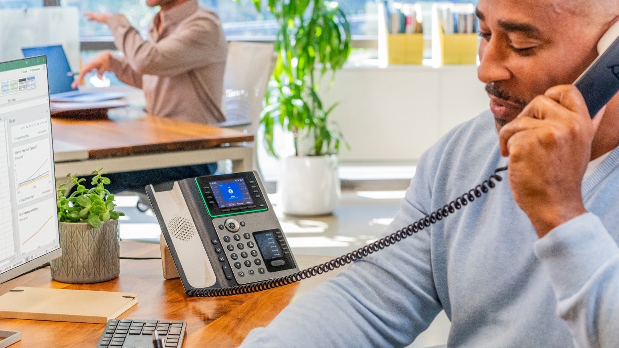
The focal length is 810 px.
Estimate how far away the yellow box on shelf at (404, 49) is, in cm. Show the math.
Opposite edges: (379, 47), (423, 47)
Actual size across the view: about 27.5 cm
Size in the image = 423 - 379 = 44 px
Distance from the camera = focal length * actual size / size in the image = 810 * 27.5 / 44 = 506.2 cm
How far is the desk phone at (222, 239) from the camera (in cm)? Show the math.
Opposite edges: (201, 176), (242, 285)
Actual size across the view: about 20.3 cm
Size in the image = sqrt((242 - 201)^2 + (285 - 176)^2) = 116 px
Distance from the camera = focal length * actual size / size in the image = 810 * 20.3 / 116 = 141.8 cm
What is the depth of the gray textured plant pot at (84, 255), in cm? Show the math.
Opposite edges: (50, 262), (120, 262)
Actual size across the view: about 12.1 cm
Size in the image = 120 - 50 = 70 px
Distance from the camera = focal length * actual size / size in the image = 810 * 12.1 / 70 = 140.0 cm
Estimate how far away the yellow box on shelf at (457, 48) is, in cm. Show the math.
Opposite edges: (432, 48), (477, 48)
Actual size across the view: about 27.5 cm
Size in the image = 477 - 432 = 45 px
Distance from the camera = focal length * actual size / size in the image = 810 * 27.5 / 45 = 495.0 cm
